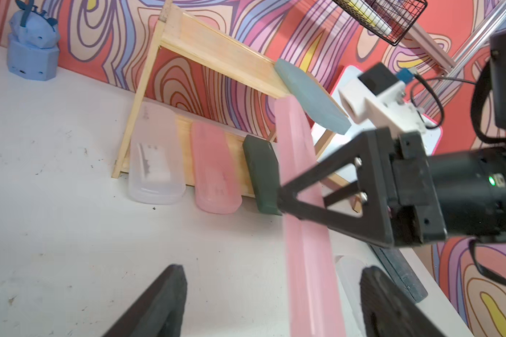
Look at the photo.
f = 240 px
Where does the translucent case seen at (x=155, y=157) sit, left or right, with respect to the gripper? left
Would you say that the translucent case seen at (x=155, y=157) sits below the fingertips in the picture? no
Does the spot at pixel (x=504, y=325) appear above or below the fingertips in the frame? below
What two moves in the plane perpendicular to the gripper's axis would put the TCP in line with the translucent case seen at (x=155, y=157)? 18.6 cm to the left and 10.2 cm down
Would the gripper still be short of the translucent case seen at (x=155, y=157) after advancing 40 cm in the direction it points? no
